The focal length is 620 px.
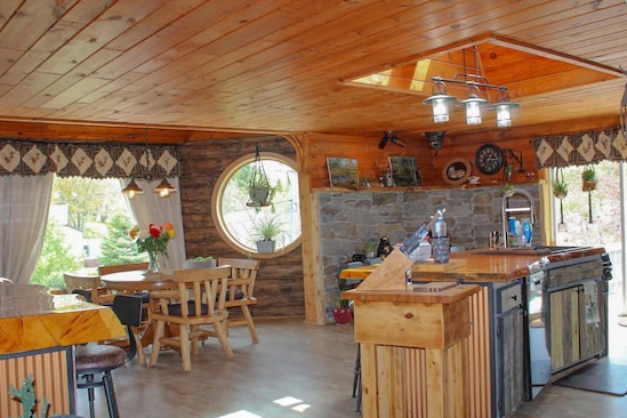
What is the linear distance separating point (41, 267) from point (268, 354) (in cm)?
310

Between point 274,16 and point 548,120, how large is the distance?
200 inches

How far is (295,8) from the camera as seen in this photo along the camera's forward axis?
275cm

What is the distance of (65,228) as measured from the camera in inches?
286

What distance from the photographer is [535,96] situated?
17.3ft

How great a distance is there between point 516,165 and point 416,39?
4711mm

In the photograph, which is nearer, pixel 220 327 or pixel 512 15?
pixel 512 15

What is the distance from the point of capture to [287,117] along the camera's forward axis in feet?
19.2

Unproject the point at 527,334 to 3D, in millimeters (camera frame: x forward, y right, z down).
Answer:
(3957, 1357, 795)

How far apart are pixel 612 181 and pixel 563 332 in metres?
3.29

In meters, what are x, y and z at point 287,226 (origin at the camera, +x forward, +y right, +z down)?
(7.88, -0.33, 0.22)

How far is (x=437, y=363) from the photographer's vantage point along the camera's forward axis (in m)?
2.98

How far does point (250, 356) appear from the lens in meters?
5.61

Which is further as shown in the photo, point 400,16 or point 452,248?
point 452,248

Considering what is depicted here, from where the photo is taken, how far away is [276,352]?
226 inches

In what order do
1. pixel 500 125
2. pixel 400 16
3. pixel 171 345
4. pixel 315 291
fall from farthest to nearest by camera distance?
1. pixel 315 291
2. pixel 171 345
3. pixel 500 125
4. pixel 400 16

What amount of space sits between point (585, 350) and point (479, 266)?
157 centimetres

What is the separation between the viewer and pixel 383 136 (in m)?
7.71

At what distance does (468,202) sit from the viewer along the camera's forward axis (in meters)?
7.84

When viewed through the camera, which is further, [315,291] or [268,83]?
[315,291]

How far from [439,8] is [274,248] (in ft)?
17.1

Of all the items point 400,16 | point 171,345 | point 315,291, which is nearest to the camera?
point 400,16

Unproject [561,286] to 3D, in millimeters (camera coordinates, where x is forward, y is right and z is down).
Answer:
(4349, 1728, 538)
